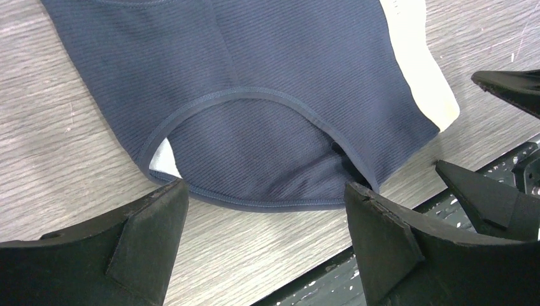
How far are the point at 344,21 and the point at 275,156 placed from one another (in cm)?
11.2

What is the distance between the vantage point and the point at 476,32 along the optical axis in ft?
0.830

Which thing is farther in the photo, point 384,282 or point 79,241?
point 384,282

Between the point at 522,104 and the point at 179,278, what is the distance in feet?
0.811

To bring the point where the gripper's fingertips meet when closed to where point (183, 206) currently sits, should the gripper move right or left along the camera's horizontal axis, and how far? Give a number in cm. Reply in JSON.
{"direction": "left", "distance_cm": 4.2}

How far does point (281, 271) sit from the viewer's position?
0.218m

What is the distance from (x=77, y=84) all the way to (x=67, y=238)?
11.7cm

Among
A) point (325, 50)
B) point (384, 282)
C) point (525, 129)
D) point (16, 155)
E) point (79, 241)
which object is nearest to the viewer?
point (79, 241)

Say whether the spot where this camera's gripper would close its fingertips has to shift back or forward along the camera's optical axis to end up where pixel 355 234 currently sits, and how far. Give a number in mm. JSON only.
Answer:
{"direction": "back", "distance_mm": 20}

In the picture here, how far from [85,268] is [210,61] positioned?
5.49 inches

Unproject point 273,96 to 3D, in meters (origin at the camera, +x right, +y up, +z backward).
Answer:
(0.003, 0.040, -0.192)

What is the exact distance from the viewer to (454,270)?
6.1 centimetres

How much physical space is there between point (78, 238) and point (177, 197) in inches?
2.45

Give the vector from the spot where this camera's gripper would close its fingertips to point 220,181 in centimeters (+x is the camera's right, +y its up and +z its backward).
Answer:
(-3.1, 0.0, -3.8)

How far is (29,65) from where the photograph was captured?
0.144 m

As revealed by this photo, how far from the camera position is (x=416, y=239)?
76 millimetres

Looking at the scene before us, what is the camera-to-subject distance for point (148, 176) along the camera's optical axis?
0.163 m

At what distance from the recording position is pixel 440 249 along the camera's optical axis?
0.066 meters

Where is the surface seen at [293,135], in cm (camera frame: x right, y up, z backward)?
(1.8, 1.4, -20.3)

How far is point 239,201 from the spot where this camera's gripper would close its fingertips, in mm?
49

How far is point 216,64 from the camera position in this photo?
17.7 cm

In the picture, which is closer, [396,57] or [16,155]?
[16,155]

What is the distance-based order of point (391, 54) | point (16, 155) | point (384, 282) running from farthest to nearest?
point (391, 54)
point (16, 155)
point (384, 282)

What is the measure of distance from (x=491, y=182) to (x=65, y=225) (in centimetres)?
32.2

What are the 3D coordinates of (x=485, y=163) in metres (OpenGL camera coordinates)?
(0.227, -0.009, -0.286)

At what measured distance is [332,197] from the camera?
0.203m

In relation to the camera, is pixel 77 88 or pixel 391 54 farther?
pixel 391 54
